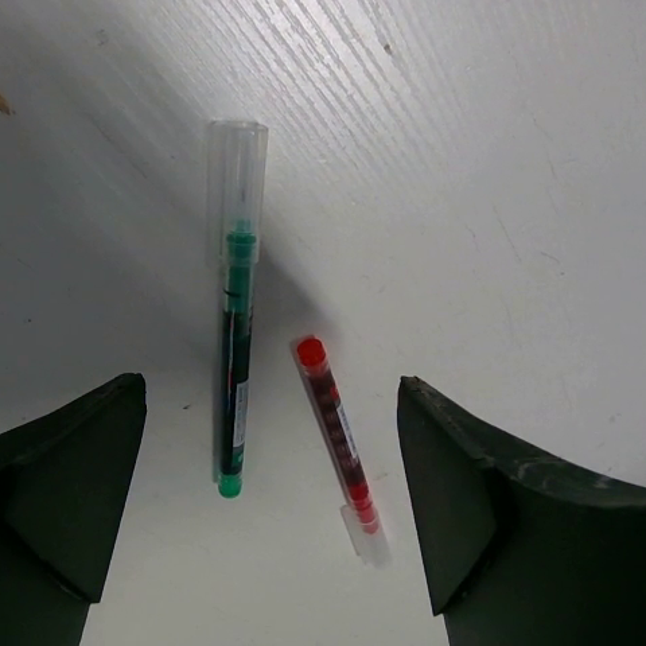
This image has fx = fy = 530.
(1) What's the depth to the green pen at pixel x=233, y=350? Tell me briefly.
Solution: 17.5 cm, roughly.
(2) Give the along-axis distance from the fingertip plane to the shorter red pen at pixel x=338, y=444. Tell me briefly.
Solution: That'd be 1.7 cm.
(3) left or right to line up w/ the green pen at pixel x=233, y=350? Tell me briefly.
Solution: For the green pen at pixel x=233, y=350, it's left.
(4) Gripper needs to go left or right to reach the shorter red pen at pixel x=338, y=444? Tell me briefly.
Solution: right
